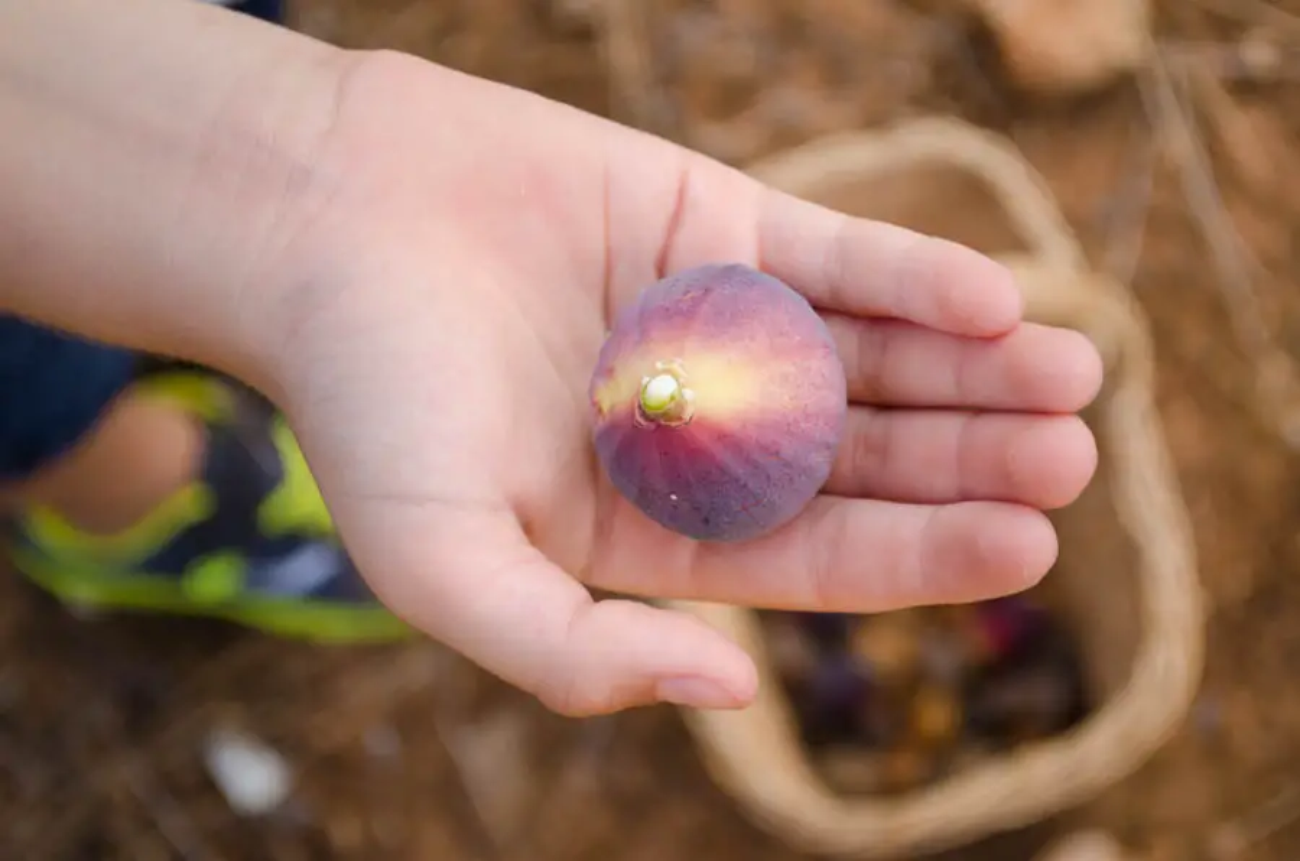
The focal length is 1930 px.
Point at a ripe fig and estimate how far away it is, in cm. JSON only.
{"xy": [720, 403], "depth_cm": 29.0}
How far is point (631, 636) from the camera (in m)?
0.279
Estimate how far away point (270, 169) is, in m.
0.317
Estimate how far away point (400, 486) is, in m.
0.287
